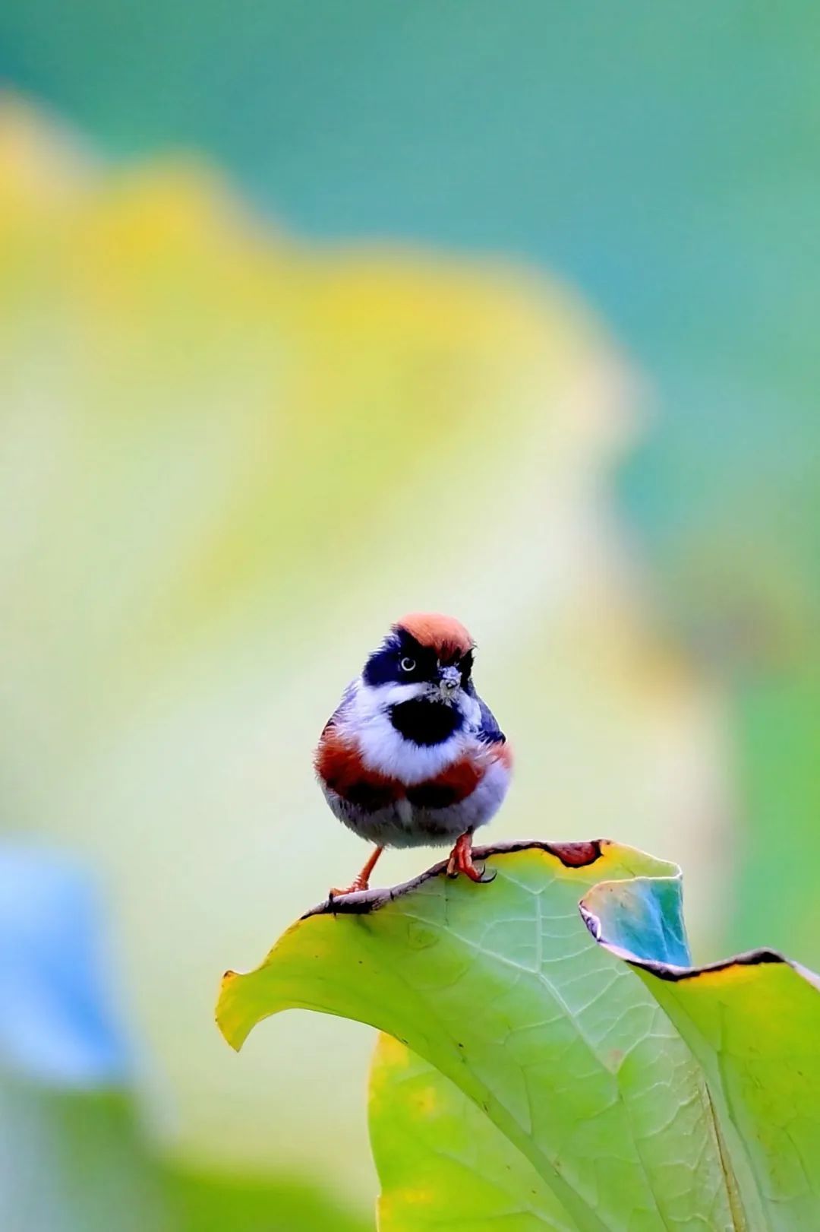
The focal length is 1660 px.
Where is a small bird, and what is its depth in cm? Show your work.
Pixel: (415, 748)
Edges: (366, 888), (423, 612)
Apparent size = sqrt((423 - 366)^2 + (888 - 612)^2) = 282 px
Actual size ≈ 6.5 cm
Distance from the camera = focal length * actual size / apparent size = 1660 * 6.5 / 282 = 38.3 cm
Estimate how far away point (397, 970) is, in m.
0.318
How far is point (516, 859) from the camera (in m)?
0.321
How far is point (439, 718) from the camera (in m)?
0.385
